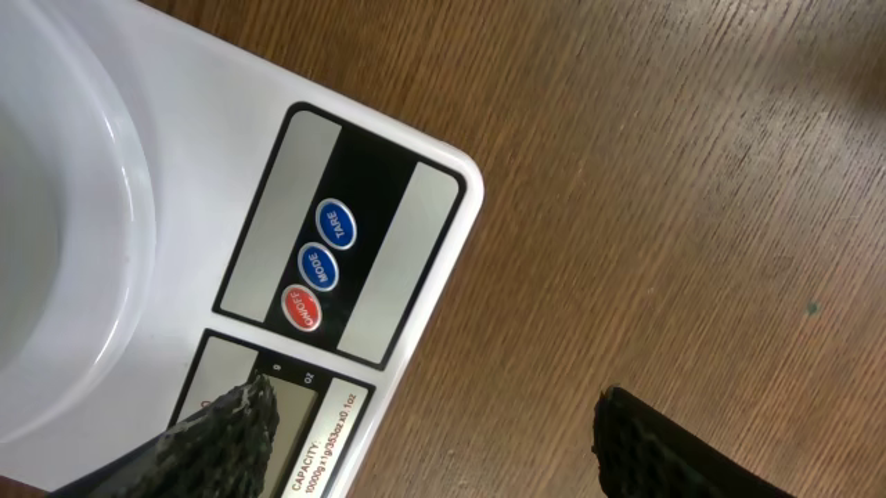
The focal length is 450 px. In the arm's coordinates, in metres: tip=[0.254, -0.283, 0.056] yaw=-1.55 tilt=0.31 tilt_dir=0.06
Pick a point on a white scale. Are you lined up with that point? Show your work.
White scale: pixel (299, 206)
Where the gripper would land: (443, 318)
Gap right in the picture: about -0.042 m
Gap up in the picture: about 0.040 m
Picture right, in the arm's axes = (cos(yaw), sin(yaw)) = (cos(-1.55), sin(-1.55)) = (0.021, -1.000)
Picture up, in the arm's axes = (-sin(yaw), cos(yaw)) = (1.000, 0.021)
Move = gap right * picture right + gap up * picture up = -0.042 * (0.021, -1.000) + 0.040 * (1.000, 0.021) = (0.039, 0.043) m
Goal = tip + move = (0.254, -0.283) + (0.039, 0.043) = (0.293, -0.240) m
Distance to move = sqrt(0.039^2 + 0.043^2) = 0.058 m
Lined up (within 0.02 m)? 0.058 >= 0.02, so no
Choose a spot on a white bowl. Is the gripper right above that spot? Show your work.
White bowl: pixel (75, 180)
Where the gripper would land: (443, 318)
Gap right in the picture: about -0.092 m
Gap up in the picture: about 0.047 m
Picture right, in the arm's axes = (cos(yaw), sin(yaw)) = (cos(-1.55), sin(-1.55)) = (0.021, -1.000)
Picture up, in the arm's axes = (-sin(yaw), cos(yaw)) = (1.000, 0.021)
Move = gap right * picture right + gap up * picture up = -0.092 * (0.021, -1.000) + 0.047 * (1.000, 0.021) = (0.045, 0.093) m
Goal = tip + move = (0.254, -0.283) + (0.045, 0.093) = (0.299, -0.190) m
Distance to move = sqrt(0.045^2 + 0.093^2) = 0.103 m
Lined up (within 0.02 m)? 0.103 >= 0.02, so no
